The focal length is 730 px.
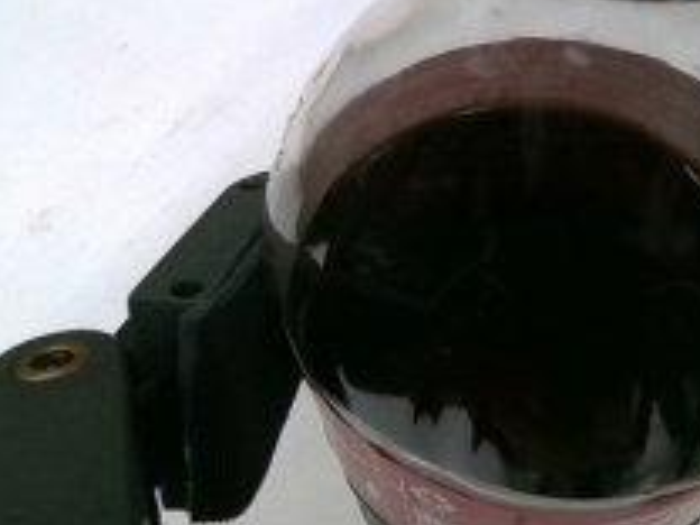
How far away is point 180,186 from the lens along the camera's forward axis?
28.2 cm

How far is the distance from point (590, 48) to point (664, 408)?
35 mm

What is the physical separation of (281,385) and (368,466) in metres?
0.015

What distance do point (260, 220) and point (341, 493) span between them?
145mm

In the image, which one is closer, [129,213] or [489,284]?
[489,284]

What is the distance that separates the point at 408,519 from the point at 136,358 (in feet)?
0.131

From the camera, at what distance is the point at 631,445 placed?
0.070 metres

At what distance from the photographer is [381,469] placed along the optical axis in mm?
85

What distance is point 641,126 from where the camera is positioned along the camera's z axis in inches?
2.35

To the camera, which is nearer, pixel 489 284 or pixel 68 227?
pixel 489 284

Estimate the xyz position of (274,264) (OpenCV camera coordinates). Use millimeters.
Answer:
(-8, 0, 85)

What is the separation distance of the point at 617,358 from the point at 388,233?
2.5 cm

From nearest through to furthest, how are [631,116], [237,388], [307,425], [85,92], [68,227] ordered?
[631,116], [237,388], [307,425], [68,227], [85,92]

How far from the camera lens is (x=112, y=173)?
11.35 inches

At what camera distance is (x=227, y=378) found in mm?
79

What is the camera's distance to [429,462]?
0.253 ft

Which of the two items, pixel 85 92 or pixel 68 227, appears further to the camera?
pixel 85 92

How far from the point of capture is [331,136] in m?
0.076

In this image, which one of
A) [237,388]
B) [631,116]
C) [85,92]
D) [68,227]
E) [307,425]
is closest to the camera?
[631,116]

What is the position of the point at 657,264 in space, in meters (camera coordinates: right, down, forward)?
(0.028, 0.000, 0.063)

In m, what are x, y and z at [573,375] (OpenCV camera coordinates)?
(0.021, 0.011, 0.068)

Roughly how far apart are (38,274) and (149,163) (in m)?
0.055

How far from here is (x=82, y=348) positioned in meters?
0.077
